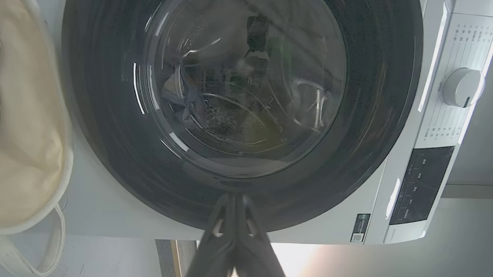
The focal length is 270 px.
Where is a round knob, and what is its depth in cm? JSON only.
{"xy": [463, 86], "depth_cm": 41.7}
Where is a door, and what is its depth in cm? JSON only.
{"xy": [385, 91], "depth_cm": 37.8}
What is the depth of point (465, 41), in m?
0.39
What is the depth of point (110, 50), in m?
0.37
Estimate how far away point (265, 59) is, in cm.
41.9
